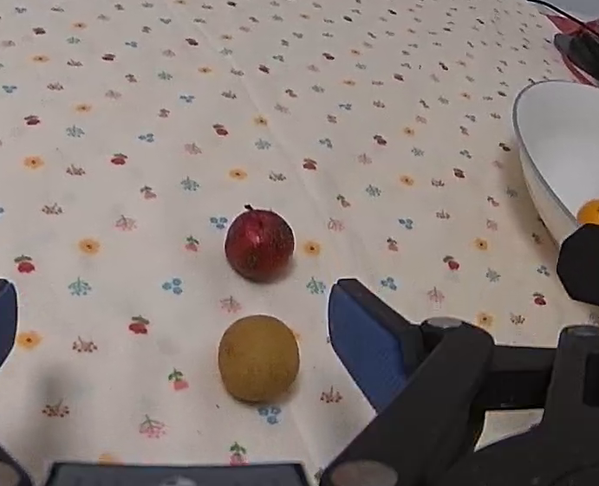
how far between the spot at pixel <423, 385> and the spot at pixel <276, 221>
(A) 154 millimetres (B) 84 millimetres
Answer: (A) 154 millimetres
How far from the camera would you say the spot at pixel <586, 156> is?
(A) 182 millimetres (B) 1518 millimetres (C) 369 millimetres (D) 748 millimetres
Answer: (C) 369 millimetres
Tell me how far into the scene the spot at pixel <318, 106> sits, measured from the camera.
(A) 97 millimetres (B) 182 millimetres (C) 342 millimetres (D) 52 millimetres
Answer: (C) 342 millimetres
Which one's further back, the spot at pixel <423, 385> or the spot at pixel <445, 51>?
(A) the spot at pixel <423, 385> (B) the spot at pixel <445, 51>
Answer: (B) the spot at pixel <445, 51>
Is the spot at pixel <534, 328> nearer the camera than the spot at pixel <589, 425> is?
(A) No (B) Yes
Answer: (A) No
